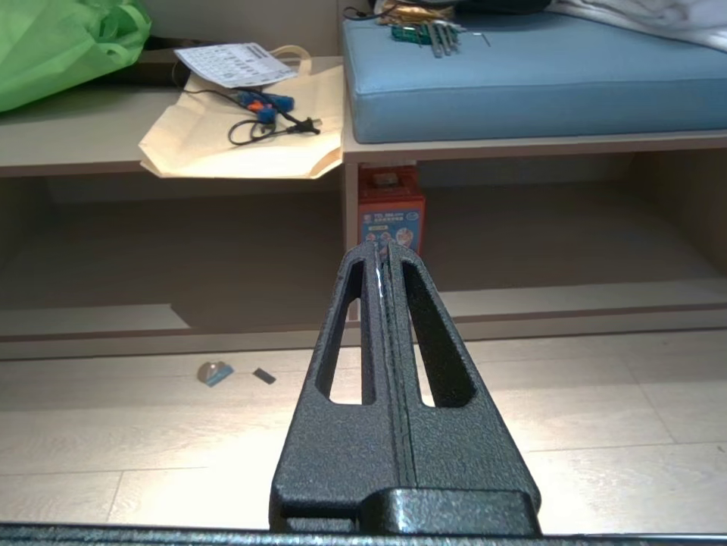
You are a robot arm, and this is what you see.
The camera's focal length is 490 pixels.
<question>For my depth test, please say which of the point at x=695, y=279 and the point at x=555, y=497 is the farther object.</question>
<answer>the point at x=695, y=279</answer>
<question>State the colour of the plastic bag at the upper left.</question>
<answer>Bright green</answer>
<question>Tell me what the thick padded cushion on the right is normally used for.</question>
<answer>Sitting on comfortably</answer>
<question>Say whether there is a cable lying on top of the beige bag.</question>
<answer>Yes, a black cable</answer>
